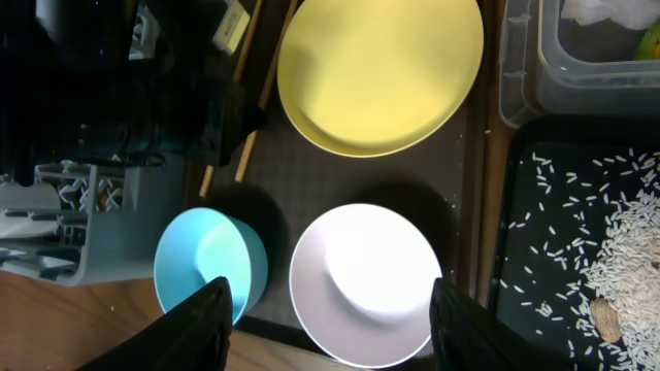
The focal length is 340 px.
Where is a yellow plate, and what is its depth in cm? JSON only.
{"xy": [382, 56], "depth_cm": 30.8}
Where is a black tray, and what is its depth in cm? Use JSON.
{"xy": [569, 139], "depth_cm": 24.2}
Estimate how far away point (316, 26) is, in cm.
33.3
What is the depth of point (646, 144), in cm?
22.5
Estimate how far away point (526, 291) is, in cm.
24.6
